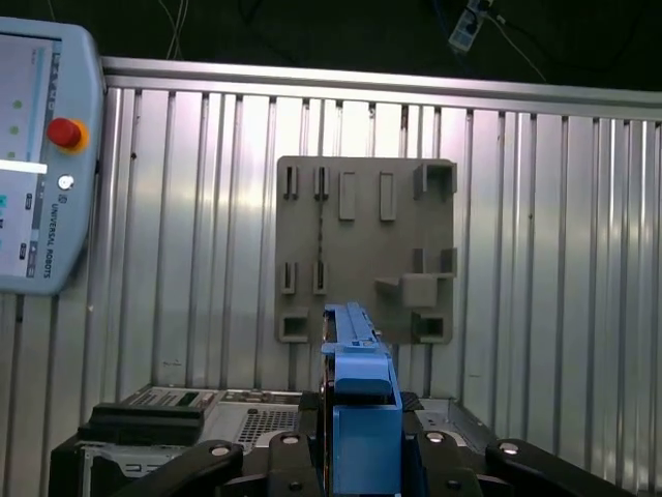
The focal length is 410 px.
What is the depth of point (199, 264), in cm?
48.1
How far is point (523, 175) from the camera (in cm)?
49.9
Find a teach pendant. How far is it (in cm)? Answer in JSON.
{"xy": [41, 155], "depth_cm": 44.3}
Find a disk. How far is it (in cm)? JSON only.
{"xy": [357, 384], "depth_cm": 12.5}
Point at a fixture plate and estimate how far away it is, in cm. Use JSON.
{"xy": [367, 250], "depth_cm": 47.8}
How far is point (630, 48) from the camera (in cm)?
139.4
